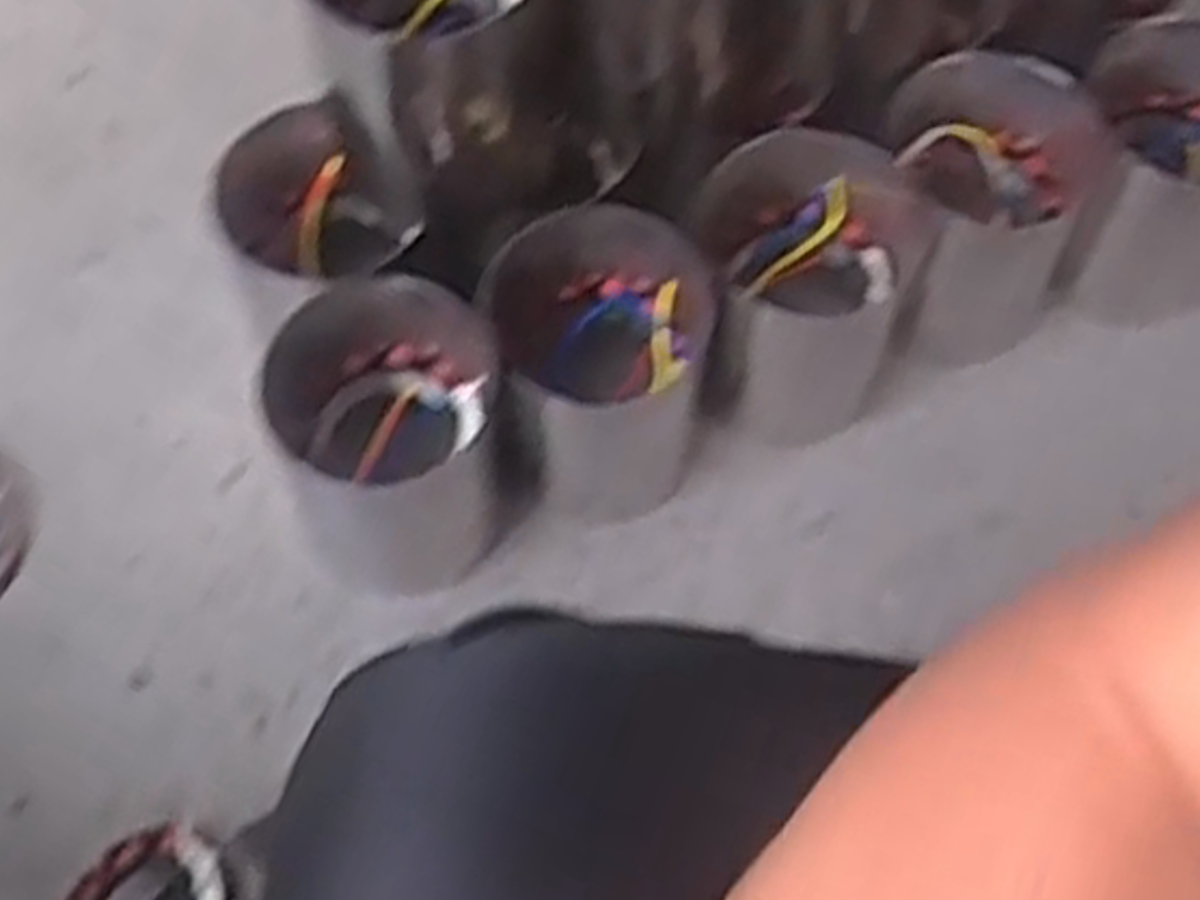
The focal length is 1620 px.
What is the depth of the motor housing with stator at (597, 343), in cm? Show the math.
Endpoints: (597, 203), (597, 522)
True size ≈ 18.2 cm
Size in the image = 522 - 203 = 319 px
Distance = focal length × true size / size in the image = 1620 × 18.2 / 319 = 92.4 cm
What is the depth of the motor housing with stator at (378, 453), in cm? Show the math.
Endpoints: (383, 274), (383, 594)
True size ≈ 17.7 cm
Size in the image = 594 - 274 = 320 px
Distance = focal length × true size / size in the image = 1620 × 17.7 / 320 = 89.6 cm
